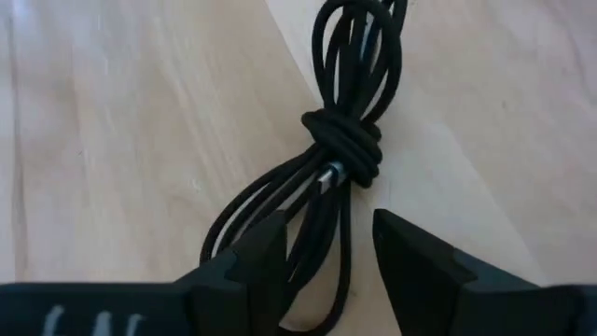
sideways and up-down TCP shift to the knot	0.8 cm to the right and 2.8 cm up
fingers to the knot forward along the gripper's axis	1.4 cm
